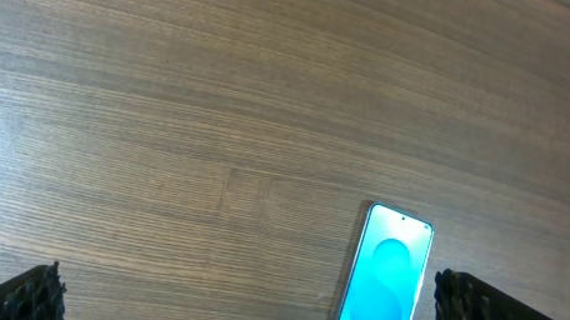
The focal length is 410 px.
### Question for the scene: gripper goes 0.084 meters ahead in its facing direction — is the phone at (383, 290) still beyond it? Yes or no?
yes

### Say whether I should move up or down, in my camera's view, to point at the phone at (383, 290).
down

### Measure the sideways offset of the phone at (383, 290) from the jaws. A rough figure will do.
0.11 meters to the right

